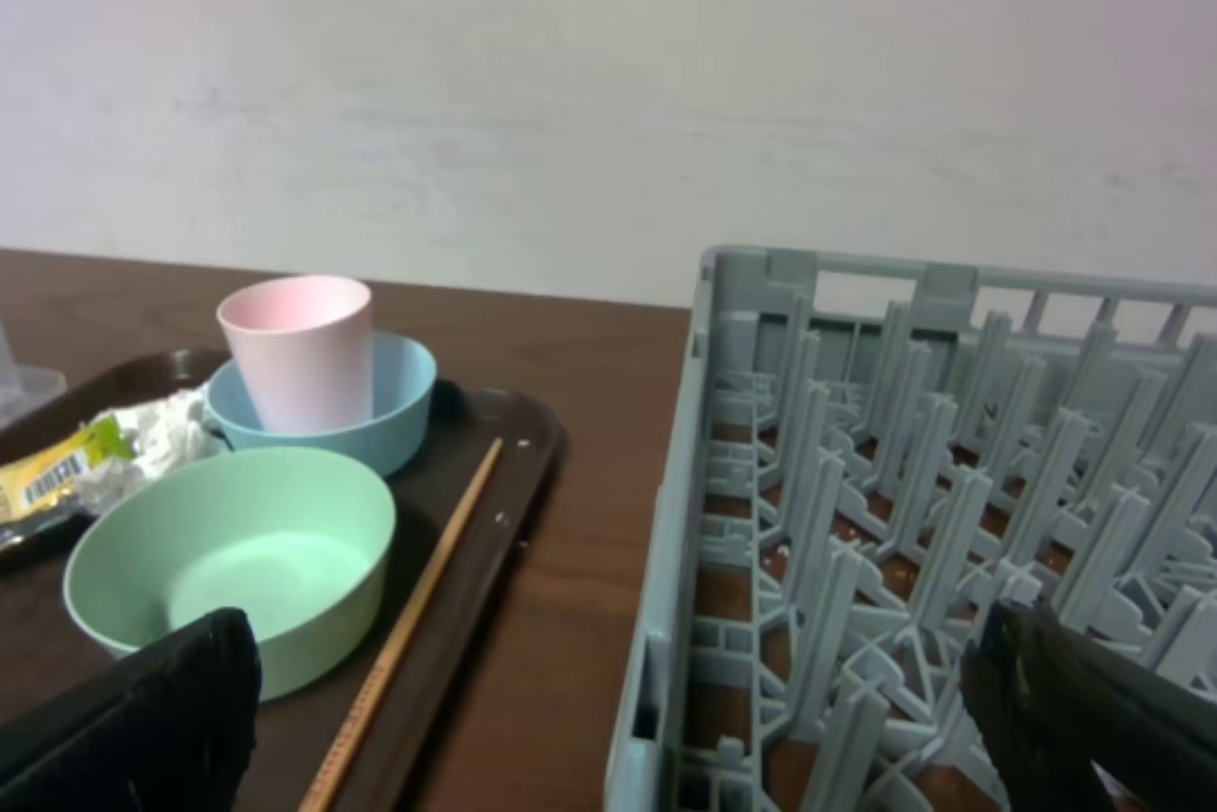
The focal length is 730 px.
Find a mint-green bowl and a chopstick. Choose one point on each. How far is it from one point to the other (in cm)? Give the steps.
Mint-green bowl: pixel (255, 533), depth ≈ 33.7 cm
Chopstick: pixel (330, 777), depth ≈ 24.5 cm
Difference across the image ≈ 9.5 cm
Depth difference = 33.7 - 24.5 = 9.2 cm
Distance = √(difference across the image² + depth difference²) = √(9.5² + 9.2²) = 13.2 cm
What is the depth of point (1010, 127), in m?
0.504
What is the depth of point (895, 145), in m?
0.523
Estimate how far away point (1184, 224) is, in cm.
51.4
